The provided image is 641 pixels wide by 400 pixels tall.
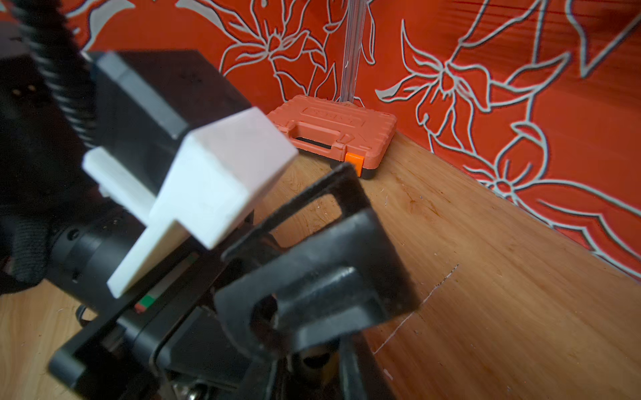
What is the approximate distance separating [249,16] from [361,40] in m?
0.323

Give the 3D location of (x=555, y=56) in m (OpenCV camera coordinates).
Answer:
(0.358, -0.192, 0.331)

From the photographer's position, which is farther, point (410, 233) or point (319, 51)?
point (319, 51)

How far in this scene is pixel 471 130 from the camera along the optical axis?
45.8cm

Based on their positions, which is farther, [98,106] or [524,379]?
[524,379]

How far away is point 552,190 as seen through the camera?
1.222ft

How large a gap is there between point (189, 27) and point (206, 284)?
0.589 metres

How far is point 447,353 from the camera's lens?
0.755ft

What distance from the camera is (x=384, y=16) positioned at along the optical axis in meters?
0.573

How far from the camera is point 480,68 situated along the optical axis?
0.418 metres

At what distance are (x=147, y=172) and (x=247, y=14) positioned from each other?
61.6cm

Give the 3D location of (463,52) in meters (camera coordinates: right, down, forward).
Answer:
(0.292, -0.260, 0.436)

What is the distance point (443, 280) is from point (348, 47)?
65.2cm

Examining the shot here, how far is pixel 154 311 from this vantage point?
0.093 meters

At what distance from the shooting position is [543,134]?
365mm

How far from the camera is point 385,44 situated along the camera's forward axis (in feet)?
1.943

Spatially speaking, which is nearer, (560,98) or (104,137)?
(104,137)

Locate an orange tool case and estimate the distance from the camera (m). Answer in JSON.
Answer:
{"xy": [333, 134], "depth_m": 0.450}
